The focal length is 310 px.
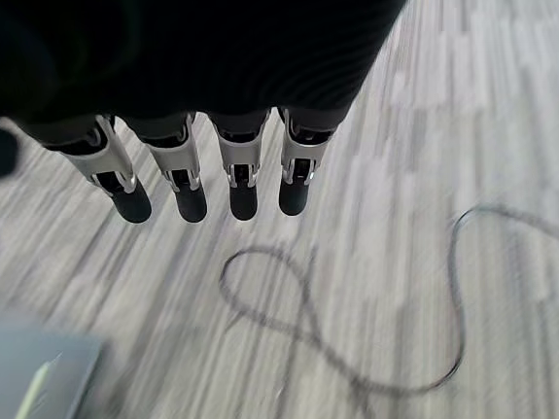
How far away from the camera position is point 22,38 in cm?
4.1

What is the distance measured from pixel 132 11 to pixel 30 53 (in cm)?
1.6

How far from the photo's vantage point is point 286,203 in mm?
165

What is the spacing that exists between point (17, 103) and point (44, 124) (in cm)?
1.3

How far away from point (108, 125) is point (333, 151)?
25.17 inches

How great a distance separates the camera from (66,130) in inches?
2.62

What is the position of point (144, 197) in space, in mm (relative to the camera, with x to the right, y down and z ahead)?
(-67, -6, 150)

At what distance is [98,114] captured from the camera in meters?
0.061

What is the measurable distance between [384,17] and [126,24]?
0.040m

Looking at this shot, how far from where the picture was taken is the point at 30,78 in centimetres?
4.6

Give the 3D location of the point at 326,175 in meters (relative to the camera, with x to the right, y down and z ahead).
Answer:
(0.098, -0.072, 0.657)

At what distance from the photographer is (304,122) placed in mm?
90

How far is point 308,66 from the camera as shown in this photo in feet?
0.189

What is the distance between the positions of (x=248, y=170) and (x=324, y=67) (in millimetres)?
89

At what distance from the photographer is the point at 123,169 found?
0.111 metres

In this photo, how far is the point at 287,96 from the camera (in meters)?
0.063

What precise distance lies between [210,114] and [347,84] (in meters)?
0.030

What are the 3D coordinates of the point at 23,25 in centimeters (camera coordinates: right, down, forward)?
(-3.3, -2.4, 4.0)
